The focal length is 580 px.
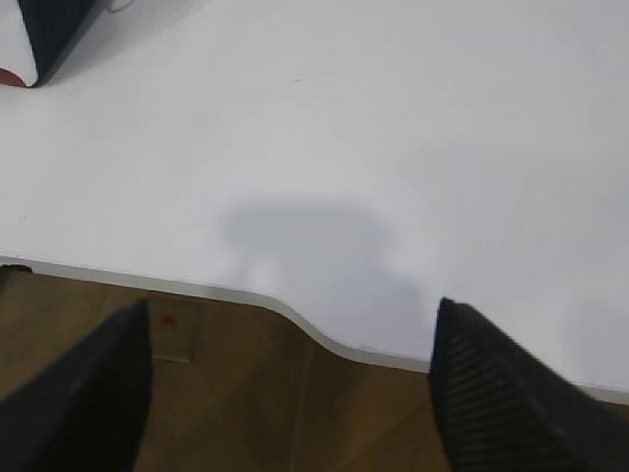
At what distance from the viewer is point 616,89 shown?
1.452 ft

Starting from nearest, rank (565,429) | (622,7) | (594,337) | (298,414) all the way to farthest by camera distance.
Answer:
(565,429) < (594,337) < (622,7) < (298,414)

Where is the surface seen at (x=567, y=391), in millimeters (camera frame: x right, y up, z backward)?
(37, -22, -87)

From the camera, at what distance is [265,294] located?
0.342m

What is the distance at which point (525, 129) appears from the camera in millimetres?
417

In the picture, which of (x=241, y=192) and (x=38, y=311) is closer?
(x=241, y=192)

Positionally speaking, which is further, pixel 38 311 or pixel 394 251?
pixel 38 311

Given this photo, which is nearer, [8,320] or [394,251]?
[394,251]

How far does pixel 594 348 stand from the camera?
33.2 centimetres

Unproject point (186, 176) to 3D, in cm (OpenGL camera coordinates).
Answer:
(-8.5, 4.0, -38.5)

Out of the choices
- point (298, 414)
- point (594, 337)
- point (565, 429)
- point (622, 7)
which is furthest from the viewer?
point (298, 414)

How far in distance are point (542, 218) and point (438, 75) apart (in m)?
0.138

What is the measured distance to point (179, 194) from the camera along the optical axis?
377mm

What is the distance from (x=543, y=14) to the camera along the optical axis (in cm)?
48.8

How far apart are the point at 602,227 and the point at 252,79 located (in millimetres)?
260

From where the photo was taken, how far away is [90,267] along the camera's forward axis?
1.134 feet

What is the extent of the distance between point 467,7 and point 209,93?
231mm

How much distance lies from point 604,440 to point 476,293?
27.9cm

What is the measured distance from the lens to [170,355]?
1231 mm

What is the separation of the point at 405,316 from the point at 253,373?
0.930 m

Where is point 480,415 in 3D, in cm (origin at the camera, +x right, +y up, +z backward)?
(2.8, -3.0, -10.0)

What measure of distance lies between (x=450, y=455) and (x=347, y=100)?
0.340 m

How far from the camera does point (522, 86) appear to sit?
0.440m
